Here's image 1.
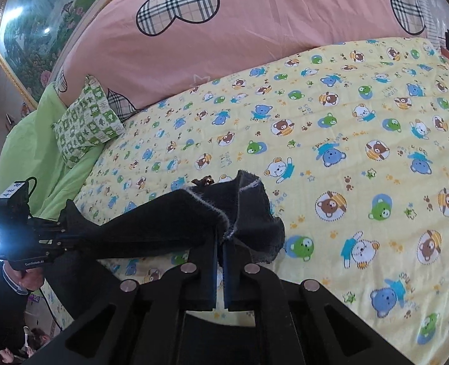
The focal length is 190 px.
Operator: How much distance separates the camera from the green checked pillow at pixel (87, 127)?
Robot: That's 506 millimetres.
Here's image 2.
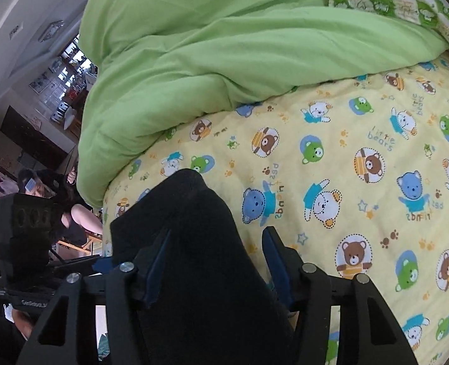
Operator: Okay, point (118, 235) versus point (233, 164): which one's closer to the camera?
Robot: Point (118, 235) is nearer.
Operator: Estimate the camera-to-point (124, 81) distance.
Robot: Point (124, 81) sits about 268 millimetres away.
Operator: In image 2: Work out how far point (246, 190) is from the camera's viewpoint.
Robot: I'd say 166 millimetres.
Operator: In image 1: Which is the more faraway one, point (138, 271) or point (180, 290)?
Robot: Point (138, 271) lies farther out.
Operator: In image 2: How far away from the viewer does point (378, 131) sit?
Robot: That's 126 millimetres.
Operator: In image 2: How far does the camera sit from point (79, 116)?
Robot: Roughly 2889 millimetres.
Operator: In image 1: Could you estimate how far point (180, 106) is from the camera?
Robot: 438 millimetres, roughly.
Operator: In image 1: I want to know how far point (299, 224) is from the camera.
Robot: I'd say 172 millimetres.
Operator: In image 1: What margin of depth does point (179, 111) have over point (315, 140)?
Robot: Around 212 millimetres, I think.
